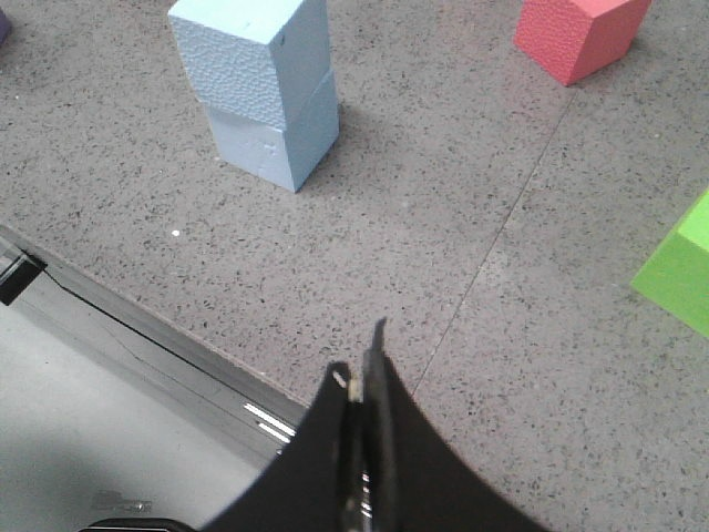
**Question:** For the spot at pixel (x=75, y=379) and the spot at pixel (x=463, y=91), how much farther from the camera is the first in mm? Reply in plain English.
**Answer:** Relative to the spot at pixel (x=463, y=91), the spot at pixel (x=75, y=379) is further back by 754 millimeters.

**Question:** For the spot at pixel (x=59, y=152) and the spot at pixel (x=462, y=287), how much farther from the camera is the first in mm? Reply in plain English.
**Answer:** Relative to the spot at pixel (x=462, y=287), the spot at pixel (x=59, y=152) is further back by 57 millimeters.

**Question:** For the spot at pixel (x=624, y=157) and the spot at pixel (x=699, y=218), how much farther from the camera is the first in mm? Reply in plain English.
**Answer:** Relative to the spot at pixel (x=699, y=218), the spot at pixel (x=624, y=157) is further back by 96 millimeters.

**Question:** From where this photo was taken, how far away is the spot at pixel (x=209, y=490) in mm? Reply in plain English.
**Answer:** Seen from the camera, the spot at pixel (x=209, y=490) lies at a depth of 1046 millimeters.

**Question:** How far does the spot at pixel (x=209, y=490) sit from the spot at pixel (x=75, y=379) in mm? Reply in plain English.
**Answer:** distance from the spot at pixel (x=75, y=379) to the spot at pixel (x=209, y=490) is roughly 380 millimeters

